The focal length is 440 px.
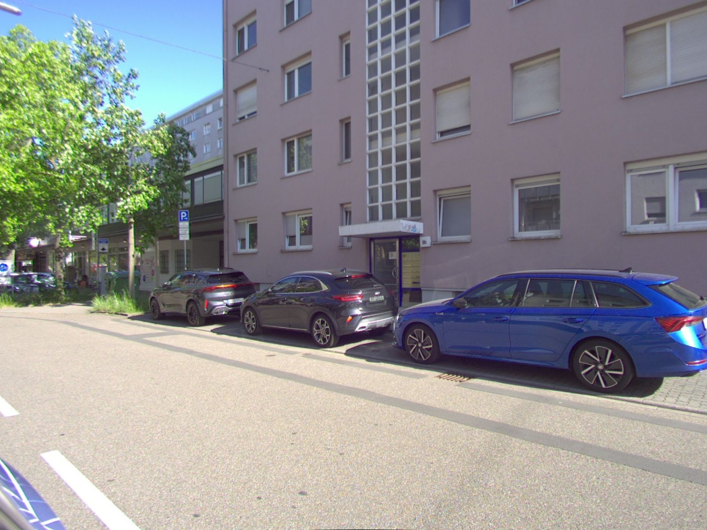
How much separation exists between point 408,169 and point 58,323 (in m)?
11.9

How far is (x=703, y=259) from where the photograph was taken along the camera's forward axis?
805cm

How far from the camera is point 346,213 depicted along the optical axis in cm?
1512

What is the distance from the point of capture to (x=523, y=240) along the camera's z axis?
10365 millimetres

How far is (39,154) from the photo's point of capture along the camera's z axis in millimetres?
20632

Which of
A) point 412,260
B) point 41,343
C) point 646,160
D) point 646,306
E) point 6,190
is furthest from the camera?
point 6,190

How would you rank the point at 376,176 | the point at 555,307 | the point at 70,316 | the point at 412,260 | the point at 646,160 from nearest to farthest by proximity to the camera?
the point at 555,307 < the point at 646,160 < the point at 412,260 < the point at 376,176 < the point at 70,316

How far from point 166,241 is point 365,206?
19011mm

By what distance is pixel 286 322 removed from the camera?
962 cm

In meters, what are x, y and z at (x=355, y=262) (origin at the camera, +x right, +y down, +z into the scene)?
(0.06, -0.08, 14.16)

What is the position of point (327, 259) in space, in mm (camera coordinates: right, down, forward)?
(-872, -202, 15074)

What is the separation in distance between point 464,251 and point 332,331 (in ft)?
15.3

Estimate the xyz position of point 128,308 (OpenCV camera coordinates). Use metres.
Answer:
(-8.47, 1.61, 16.86)

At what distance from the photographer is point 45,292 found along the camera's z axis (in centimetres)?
2161

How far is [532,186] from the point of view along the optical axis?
413 inches

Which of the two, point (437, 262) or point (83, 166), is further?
point (83, 166)

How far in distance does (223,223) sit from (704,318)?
18.4 metres

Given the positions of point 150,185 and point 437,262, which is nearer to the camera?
point 437,262

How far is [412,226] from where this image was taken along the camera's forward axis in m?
11.9

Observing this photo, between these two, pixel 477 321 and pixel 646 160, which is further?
pixel 646 160

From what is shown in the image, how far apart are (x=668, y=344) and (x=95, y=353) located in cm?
923

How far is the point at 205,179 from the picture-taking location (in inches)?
988

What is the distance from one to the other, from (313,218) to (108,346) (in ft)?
34.9
